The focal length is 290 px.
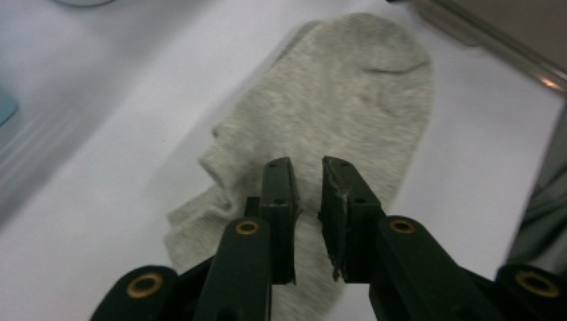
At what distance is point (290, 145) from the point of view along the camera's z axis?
0.122 meters

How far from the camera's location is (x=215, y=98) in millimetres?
146

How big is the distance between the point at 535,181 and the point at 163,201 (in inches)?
7.77

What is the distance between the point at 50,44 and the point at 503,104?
245mm

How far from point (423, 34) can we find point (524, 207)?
11.3cm

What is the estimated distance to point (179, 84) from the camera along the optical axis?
145mm

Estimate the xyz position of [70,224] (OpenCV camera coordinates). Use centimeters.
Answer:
(-9.2, 2.7, 12.4)

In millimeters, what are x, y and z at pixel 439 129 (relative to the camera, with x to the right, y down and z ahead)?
(86, -17, 159)

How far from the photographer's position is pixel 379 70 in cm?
14.6

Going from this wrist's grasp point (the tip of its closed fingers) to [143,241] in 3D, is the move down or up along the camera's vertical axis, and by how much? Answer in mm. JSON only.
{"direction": "down", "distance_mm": 28}

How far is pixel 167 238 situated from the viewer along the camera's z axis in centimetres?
11.7

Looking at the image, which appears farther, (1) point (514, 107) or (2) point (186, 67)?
(1) point (514, 107)

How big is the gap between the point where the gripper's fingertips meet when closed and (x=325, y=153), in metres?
0.020

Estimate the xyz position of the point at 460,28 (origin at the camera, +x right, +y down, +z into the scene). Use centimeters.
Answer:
(10.6, -7.9, 17.2)

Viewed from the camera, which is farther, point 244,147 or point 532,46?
point 532,46

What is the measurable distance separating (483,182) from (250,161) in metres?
0.129

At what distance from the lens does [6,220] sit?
0.398 feet

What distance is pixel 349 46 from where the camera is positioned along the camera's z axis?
5.61 inches

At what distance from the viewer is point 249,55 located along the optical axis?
15.4cm

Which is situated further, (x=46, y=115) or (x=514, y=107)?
(x=514, y=107)

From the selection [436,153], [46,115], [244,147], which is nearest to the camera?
[244,147]

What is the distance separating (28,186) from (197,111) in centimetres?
7.9

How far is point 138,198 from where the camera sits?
13.0 cm

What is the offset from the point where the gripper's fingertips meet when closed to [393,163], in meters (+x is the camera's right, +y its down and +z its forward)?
(0.041, -0.006, 0.018)

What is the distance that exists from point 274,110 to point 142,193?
0.071 metres

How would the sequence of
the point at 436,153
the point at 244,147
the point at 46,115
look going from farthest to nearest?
the point at 436,153
the point at 46,115
the point at 244,147

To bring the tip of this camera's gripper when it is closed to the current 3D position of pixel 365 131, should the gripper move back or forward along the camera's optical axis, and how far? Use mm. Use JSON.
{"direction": "forward", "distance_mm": 23}
